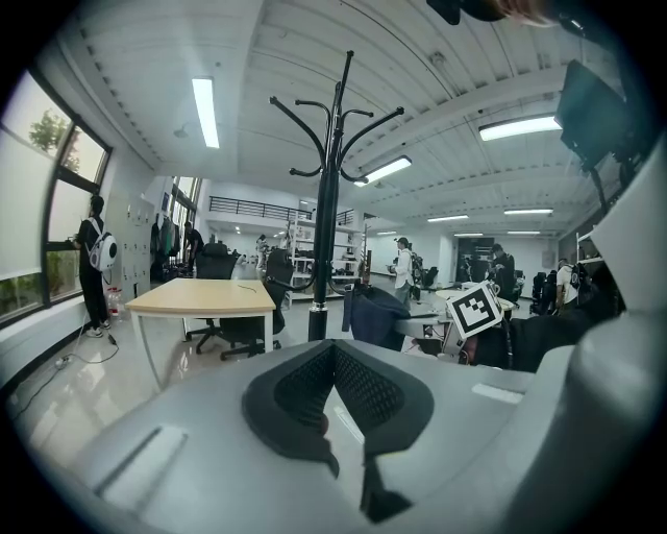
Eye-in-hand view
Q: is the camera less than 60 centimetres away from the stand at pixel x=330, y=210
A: yes
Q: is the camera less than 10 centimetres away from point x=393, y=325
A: no
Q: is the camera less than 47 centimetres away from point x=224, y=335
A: no
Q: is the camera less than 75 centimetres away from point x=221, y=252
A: no
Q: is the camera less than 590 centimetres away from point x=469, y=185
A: yes
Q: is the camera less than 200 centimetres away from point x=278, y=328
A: yes
